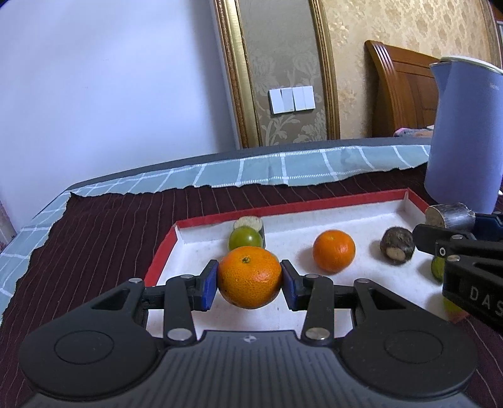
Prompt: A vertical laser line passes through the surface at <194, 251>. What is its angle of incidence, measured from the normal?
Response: 4°

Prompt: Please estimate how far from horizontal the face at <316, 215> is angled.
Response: 76°

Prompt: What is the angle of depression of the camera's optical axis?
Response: 30°

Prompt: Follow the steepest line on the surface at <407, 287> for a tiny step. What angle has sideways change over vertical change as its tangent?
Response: 90°

